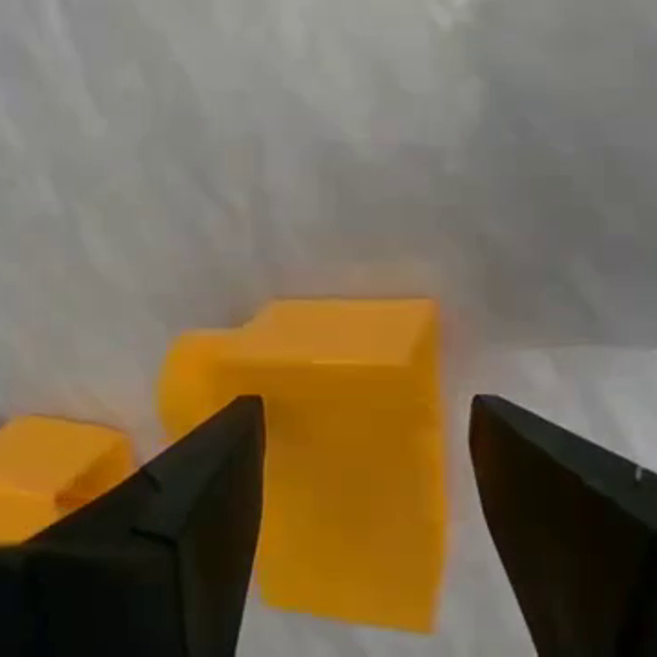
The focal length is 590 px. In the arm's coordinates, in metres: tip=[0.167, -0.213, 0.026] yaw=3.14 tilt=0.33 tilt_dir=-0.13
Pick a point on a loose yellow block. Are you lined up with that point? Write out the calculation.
Loose yellow block: pixel (349, 458)
Going straight down, the gripper lands at: (369, 423)
Offset right in the image ≈ -0.004 m
Offset up in the image ≈ -0.008 m
Image right, in the arm's axes = (cos(yaw), sin(yaw)) = (cos(3.14), sin(3.14)) = (-1.000, 0.002)
Image up, in the arm's axes = (-sin(yaw), cos(yaw)) = (-0.002, -1.000)
Move = offset right × image right + offset up × image up = -0.004 × (-1.000, 0.002) + (-0.008) × (-0.002, -1.000) = (0.004, 0.008) m
Target = tip + move = (0.167, -0.213) + (0.004, 0.008) = (0.171, -0.205) m
Length of the move = √(0.004² + 0.008²) = 0.009 m
Lined up (within 0.02 m)? 0.009 < 0.02, so yes
